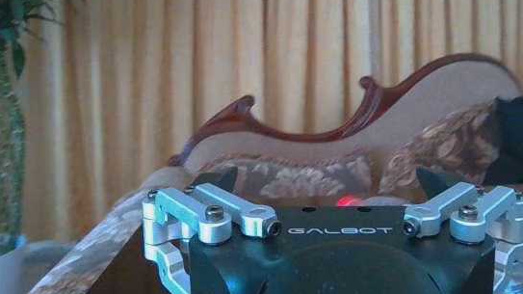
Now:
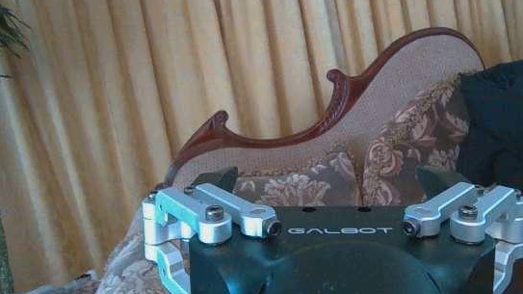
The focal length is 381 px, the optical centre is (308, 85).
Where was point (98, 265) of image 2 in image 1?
hidden
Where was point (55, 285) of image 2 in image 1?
[56, 242]
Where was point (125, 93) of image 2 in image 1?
[162, 68]
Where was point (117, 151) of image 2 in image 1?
[143, 123]
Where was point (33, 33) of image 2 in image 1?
out of view
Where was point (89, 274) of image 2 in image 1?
hidden
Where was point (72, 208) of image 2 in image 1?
[90, 169]
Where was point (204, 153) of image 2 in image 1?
[224, 133]
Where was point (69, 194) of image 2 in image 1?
[90, 154]
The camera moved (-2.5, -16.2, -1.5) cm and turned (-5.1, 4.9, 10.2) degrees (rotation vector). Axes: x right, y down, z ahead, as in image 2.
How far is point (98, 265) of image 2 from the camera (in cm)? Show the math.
Same point in image 1: hidden, so can't triangulate
Depth ≈ 207.4 cm
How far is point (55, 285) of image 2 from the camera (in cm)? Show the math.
Same point in image 1: (56, 242)
Lens distortion: small
Corrected for the turn = (56, 242) rotated by (5.1, -4.9, -10.2) degrees = (48, 257)
Shift in y = 257 − 285 = -28 px
Pixels from centre = 257 − 85 = 172 px
Depth = (focal length × move down − pixels from centre × move ahead) ÷ shift = (381 × (-16.2) − 172 × (-1.5)) ÷ (-28) = (-6172.2 − (-258)) ÷ (-28) = -5914.2 ÷ (-28) = 211.2 cm
